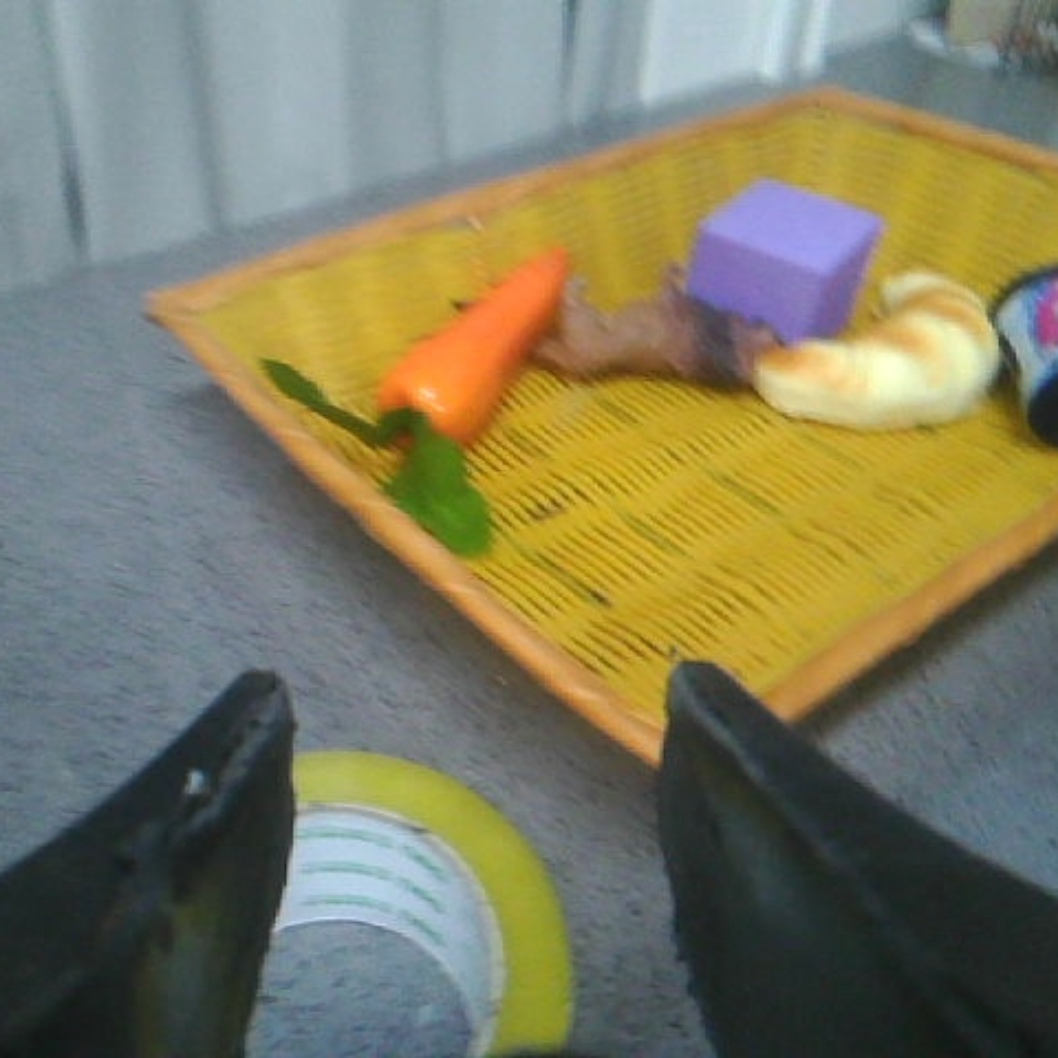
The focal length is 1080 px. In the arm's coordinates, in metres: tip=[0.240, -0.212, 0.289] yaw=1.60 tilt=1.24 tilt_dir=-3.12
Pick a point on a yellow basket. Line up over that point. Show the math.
Yellow basket: at (675, 519)
Where the gripper would land: below the image
Offset right in the image ≈ 0.087 m
Offset up in the image ≈ 0.240 m
Image right, in the arm's axes = (cos(yaw), sin(yaw)) = (cos(1.60), sin(1.60)) = (-0.029, 1.000)
Image up, in the arm's axes = (-sin(yaw), cos(yaw)) = (-1.000, -0.029)
Move = offset right · image right + offset up · image up = 0.087 · (-0.029, 1.000) + 0.240 · (-1.000, -0.029) = (-0.243, 0.080) m
Target = tip + move = (0.240, -0.212) + (-0.243, 0.080) = (-0.003, -0.132) m
Distance to move = √((-0.243)² + 0.080²) = 0.256 m
Lined up before the move (within 0.02 m)? 0.256 ≥ 0.02, so no
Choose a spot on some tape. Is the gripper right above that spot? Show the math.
Tape: at (402, 849)
Where the gripper would land: below the image
Offset right in the image ≈ -0.009 m
Offset up in the image ≈ 0.079 m
Image right, in the arm's axes = (cos(yaw), sin(yaw)) = (cos(1.60), sin(1.60)) = (-0.029, 1.000)
Image up, in the arm's axes = (-sin(yaw), cos(yaw)) = (-1.000, -0.029)
Move = offset right · image right + offset up · image up = -0.009 · (-0.029, 1.000) + 0.079 · (-1.000, -0.029) = (-0.079, -0.011) m
Target = tip + move = (0.240, -0.212) + (-0.079, -0.011) = (0.161, -0.223) m
Distance to move = √((-0.079)² + (-0.011)²) = 0.080 m
Lined up (within 0.02 m)? 0.080 ≥ 0.02, so no
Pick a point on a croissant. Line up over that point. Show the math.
Croissant: at (924, 362)
Where the gripper would land: below the image
Offset right in the image ≈ 0.189 m
Offset up in the image ≈ 0.299 m
Image right, in the arm's axes = (cos(yaw), sin(yaw)) = (cos(1.60), sin(1.60)) = (-0.029, 1.000)
Image up, in the arm's axes = (-sin(yaw), cos(yaw)) = (-1.000, -0.029)
Move = offset right · image right + offset up · image up = 0.189 · (-0.029, 1.000) + 0.299 · (-1.000, -0.029) = (-0.304, 0.180) m
Target = tip + move = (0.240, -0.212) + (-0.304, 0.180) = (-0.064, -0.032) m
Distance to move = √((-0.304)² + 0.180²) = 0.353 m
Lined up before the move (within 0.02 m)? 0.353 ≥ 0.02, so no
